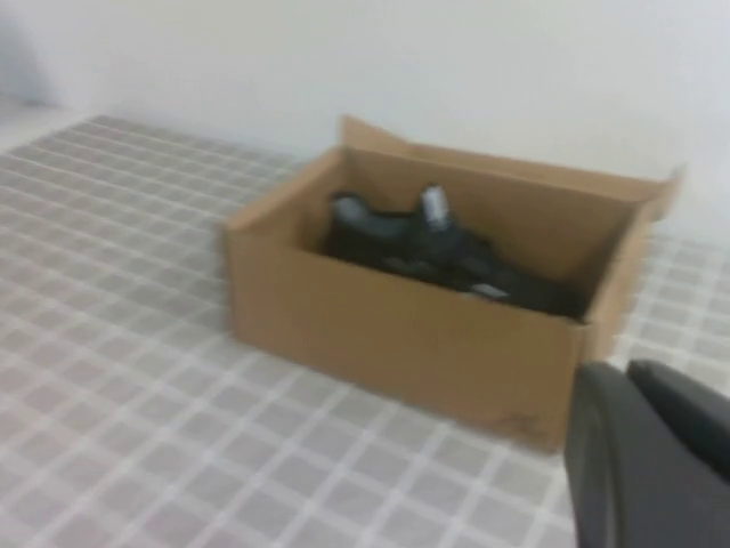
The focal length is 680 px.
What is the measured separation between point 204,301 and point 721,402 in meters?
0.647

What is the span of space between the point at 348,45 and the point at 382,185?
0.885 ft

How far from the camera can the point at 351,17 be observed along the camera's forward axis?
0.878 m

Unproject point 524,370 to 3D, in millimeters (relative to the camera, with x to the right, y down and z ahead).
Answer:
(121, 64, 495)

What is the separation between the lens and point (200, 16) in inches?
39.07

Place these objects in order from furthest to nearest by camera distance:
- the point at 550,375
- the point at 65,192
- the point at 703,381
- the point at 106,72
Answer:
the point at 106,72 → the point at 65,192 → the point at 703,381 → the point at 550,375

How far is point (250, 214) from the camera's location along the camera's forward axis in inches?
24.40

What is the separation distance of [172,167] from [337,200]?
16.82 inches

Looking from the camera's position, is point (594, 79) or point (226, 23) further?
point (226, 23)

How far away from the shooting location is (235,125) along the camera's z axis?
1.067m

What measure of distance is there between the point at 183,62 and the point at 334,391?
2.220 ft

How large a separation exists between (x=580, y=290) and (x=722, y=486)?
618mm

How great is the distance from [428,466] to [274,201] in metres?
0.284

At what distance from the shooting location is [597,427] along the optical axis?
10.4 cm

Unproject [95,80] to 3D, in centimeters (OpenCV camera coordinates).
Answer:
(-44.2, -34.2, 117.6)

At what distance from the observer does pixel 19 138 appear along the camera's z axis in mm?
1114

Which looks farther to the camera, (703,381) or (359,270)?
(703,381)

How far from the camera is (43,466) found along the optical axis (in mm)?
523

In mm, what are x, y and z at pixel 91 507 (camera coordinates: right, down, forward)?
(-187, 160, 491)

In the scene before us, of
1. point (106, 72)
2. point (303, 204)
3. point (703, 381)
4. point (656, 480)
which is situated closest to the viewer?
point (656, 480)

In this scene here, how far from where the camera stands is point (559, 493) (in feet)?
1.642

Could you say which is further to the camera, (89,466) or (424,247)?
(424,247)

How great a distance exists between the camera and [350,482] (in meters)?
0.508
